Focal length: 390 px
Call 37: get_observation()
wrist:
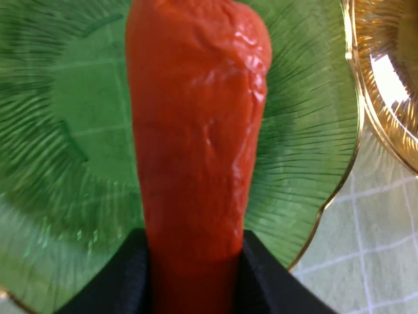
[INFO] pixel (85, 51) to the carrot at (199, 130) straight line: 171 millimeters
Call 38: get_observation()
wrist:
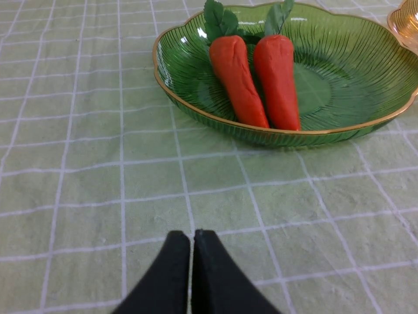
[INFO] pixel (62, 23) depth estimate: 507 millimeters
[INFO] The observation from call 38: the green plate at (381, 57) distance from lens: 404 millimeters
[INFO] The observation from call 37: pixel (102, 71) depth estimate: 229 millimeters
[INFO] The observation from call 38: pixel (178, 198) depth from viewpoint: 283 millimeters
